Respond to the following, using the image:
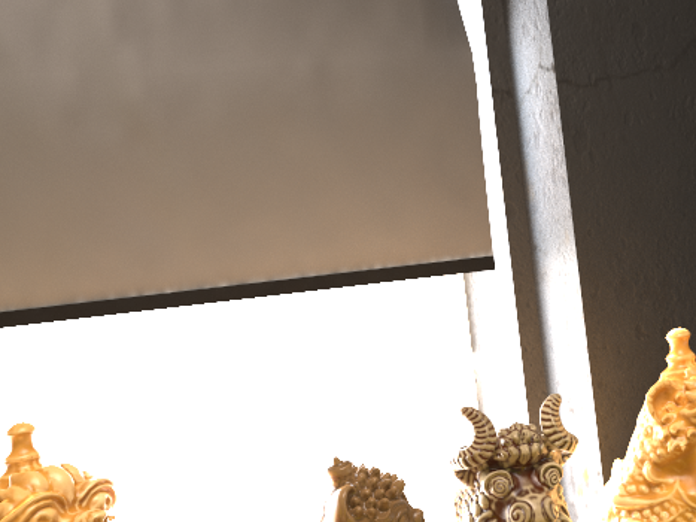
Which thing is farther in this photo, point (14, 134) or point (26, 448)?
point (14, 134)

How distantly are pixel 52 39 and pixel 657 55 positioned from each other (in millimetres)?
1207

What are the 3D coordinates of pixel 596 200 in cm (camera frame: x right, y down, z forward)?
(50, -12, 261)

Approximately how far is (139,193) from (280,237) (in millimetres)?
292

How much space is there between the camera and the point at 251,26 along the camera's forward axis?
2.64 metres

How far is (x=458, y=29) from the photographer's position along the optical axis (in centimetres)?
278

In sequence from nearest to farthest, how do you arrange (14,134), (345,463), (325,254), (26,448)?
(26,448) → (345,463) → (14,134) → (325,254)

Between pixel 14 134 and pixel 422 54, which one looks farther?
pixel 422 54

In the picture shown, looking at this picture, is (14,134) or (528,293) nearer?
(14,134)

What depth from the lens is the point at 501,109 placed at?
2.79m

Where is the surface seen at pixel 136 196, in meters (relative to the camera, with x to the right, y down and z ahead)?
(-0.41, -0.13, 2.57)

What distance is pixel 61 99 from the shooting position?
2.52m

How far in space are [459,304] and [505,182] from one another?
0.38 metres

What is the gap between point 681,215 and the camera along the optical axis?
8.73 feet

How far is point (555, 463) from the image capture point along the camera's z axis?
2.10m

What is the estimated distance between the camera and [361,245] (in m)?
2.69

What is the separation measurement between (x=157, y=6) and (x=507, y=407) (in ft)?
3.71

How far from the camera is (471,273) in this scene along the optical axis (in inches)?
118

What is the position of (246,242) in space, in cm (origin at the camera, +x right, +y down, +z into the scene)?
(-20, -4, 263)

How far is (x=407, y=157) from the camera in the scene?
107 inches

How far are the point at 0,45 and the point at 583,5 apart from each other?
1139 mm

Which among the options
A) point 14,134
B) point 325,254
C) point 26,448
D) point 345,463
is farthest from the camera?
point 325,254

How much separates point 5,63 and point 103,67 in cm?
18
